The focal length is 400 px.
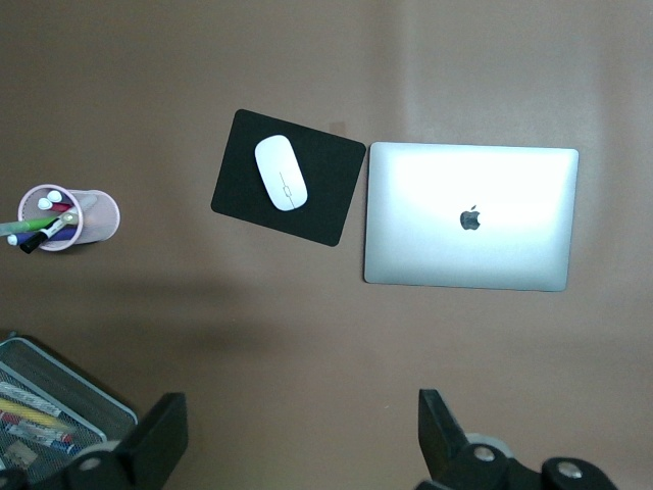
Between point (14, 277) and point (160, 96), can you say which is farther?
point (14, 277)

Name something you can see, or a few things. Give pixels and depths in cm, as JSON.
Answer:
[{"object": "laptop", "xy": [469, 215], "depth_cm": 58.6}]

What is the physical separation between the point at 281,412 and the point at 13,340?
44.4cm

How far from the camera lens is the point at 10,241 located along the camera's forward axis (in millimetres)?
528

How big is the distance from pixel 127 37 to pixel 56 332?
1.607ft

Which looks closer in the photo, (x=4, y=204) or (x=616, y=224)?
(x=616, y=224)

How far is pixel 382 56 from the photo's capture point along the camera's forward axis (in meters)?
0.581

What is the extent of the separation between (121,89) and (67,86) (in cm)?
8.8

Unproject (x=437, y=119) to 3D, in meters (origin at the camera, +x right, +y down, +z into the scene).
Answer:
(0.159, -0.192, 0.585)

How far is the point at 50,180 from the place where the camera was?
631 mm

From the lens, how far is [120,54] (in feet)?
1.986

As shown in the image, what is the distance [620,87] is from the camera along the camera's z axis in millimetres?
564

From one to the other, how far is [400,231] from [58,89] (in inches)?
22.78

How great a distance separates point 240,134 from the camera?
23.82 inches

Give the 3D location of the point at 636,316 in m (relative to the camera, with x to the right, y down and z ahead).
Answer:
(0.463, 0.102, 0.592)

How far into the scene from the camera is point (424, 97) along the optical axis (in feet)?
1.913

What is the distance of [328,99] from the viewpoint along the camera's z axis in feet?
1.943
